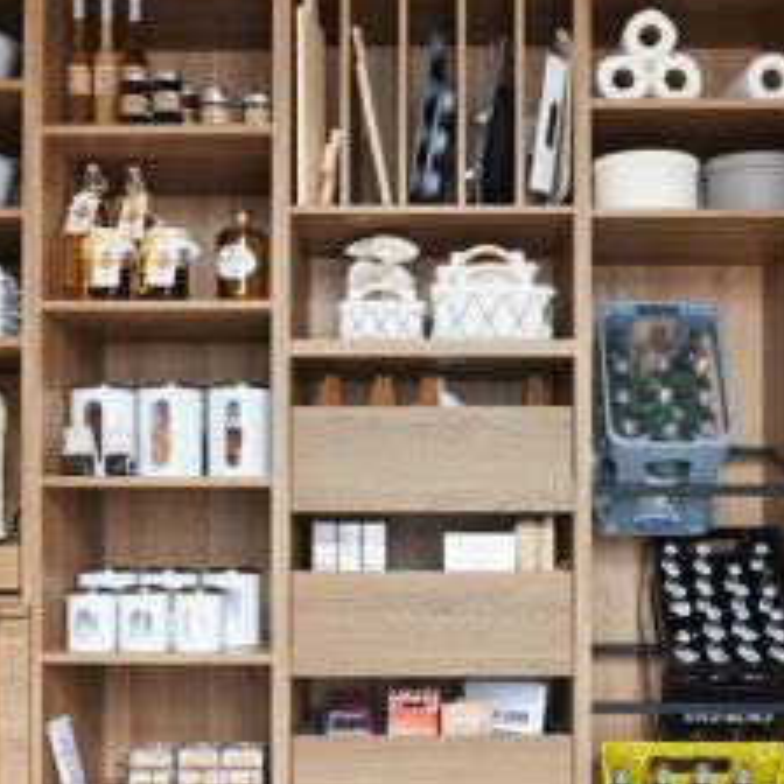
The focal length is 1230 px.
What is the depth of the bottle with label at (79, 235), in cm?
259.2
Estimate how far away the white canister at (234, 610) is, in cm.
260.9
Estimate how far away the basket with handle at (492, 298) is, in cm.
255.3
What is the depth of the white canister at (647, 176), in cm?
257.6
